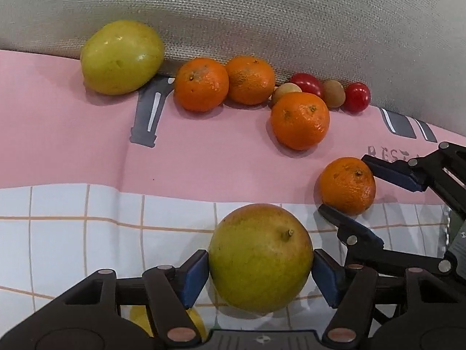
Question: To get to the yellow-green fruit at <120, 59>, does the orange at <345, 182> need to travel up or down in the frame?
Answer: up

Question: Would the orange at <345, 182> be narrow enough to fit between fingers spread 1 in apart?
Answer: No

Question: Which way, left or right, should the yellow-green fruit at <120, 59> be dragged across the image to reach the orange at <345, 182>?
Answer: right

